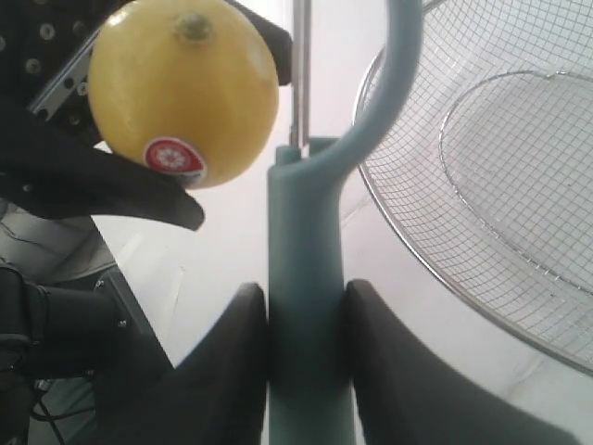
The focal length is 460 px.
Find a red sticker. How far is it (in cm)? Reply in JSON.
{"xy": [168, 155], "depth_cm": 12.2}
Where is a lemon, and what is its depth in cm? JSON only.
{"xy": [183, 78], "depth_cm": 11.4}
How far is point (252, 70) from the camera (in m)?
0.123
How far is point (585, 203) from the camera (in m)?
0.306
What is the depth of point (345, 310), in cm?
10.4
